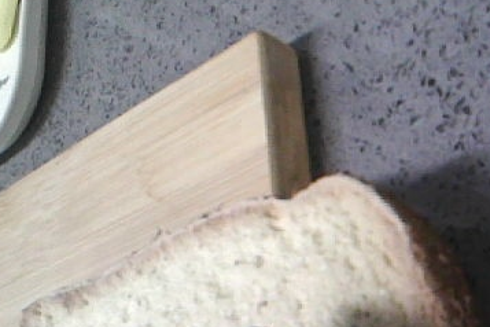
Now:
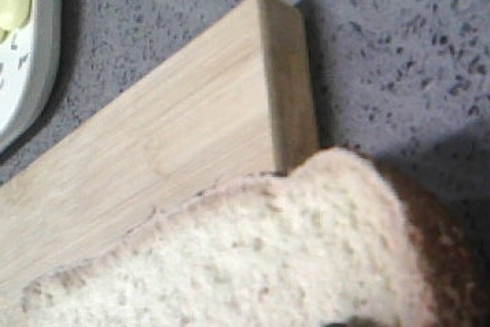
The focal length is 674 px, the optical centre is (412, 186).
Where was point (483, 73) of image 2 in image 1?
[468, 113]
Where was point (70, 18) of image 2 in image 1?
[54, 45]
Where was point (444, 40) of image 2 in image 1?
[432, 82]
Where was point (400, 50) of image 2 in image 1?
[390, 89]
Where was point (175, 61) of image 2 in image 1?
[171, 91]
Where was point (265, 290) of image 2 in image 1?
[264, 303]
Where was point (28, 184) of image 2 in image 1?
[9, 205]
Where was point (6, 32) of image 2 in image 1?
out of view
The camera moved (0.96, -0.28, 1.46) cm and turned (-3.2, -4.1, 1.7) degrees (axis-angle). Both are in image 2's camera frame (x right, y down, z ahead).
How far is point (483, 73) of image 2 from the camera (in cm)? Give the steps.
Same point in image 1: (468, 113)
Lens distortion: small
Without the rotation = (468, 113) rotated by (3.2, 4.1, -1.7) degrees = (515, 71)
Shift in x = 515 − 483 = 32 px
Pixels from centre = 515 − 412 = 103 px
Depth = (focal length × move right − pixels from centre × move ahead) / shift = (674 × 0.96 − 103 × 1.46) / 32 = (647.04 − 150.38) / 32 = 496.66 / 32 = 15.5 cm
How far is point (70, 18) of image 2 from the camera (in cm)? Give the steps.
Same point in image 1: (54, 45)
Lens distortion: small
Without the rotation = (54, 45) rotated by (3.2, 4.1, -1.7) degrees = (105, 21)
Shift in x = 105 − 70 = 35 px
Pixels from centre = 105 − 412 = -307 px
Depth = (focal length × move right − pixels from centre × move ahead) / shift = (674 × 0.96 − (-307) × 1.46) / 35 = (647.04 − (-448.22)) / 35 = 1095.26 / 35 = 31.3 cm
